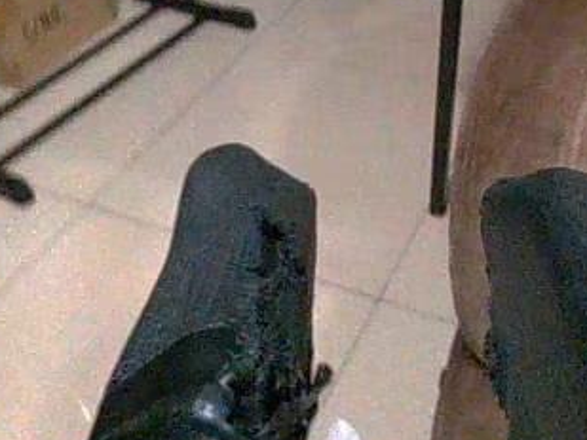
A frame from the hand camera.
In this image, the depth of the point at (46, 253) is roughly 1302 millimeters.
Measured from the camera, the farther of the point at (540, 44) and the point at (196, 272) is the point at (540, 44).
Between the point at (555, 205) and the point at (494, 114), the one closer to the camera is the point at (555, 205).
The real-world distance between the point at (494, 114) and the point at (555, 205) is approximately 438 millimeters.
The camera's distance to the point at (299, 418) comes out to 71 millimeters.
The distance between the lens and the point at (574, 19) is 495 millimeters.
